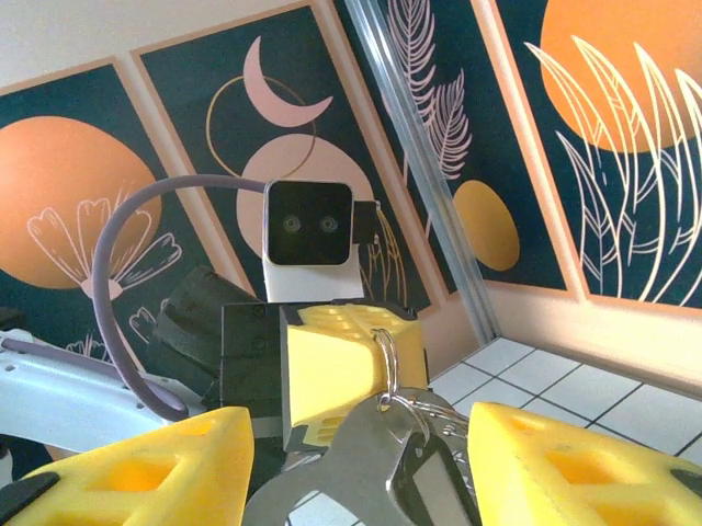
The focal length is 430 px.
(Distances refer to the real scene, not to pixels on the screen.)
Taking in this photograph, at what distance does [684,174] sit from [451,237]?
446 mm

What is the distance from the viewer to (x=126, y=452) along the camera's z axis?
0.233 feet

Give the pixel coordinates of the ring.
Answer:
(386, 356)

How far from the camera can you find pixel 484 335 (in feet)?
2.990

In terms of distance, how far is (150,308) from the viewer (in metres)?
0.711

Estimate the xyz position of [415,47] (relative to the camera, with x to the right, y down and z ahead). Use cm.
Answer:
(11.1, -37.8, 73.9)

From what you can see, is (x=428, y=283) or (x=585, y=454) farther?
(x=428, y=283)

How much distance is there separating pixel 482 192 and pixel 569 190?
187 millimetres

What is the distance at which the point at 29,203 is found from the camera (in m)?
0.646

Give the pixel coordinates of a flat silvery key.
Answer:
(351, 471)

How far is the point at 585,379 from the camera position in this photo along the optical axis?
0.639 m

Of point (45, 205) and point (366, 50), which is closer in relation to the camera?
point (45, 205)

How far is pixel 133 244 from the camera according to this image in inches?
27.46

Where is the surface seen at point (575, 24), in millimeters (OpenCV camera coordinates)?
(250, -271, 478)

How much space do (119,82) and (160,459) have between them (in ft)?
2.504

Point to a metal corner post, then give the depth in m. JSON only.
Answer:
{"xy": [422, 164], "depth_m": 0.836}

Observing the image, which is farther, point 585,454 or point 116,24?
point 116,24

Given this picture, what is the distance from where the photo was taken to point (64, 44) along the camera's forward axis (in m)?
0.648

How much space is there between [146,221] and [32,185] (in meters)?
0.165

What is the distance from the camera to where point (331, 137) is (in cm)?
80.0
